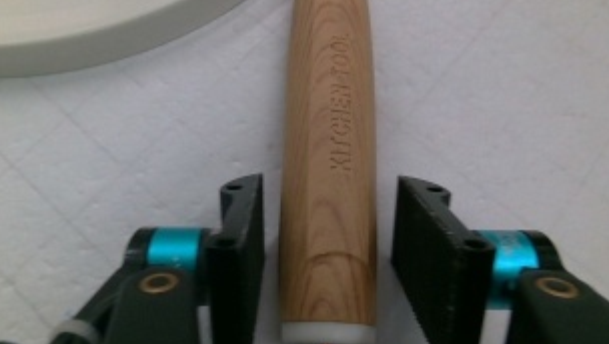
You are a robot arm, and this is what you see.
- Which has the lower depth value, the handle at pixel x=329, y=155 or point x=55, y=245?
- the handle at pixel x=329, y=155
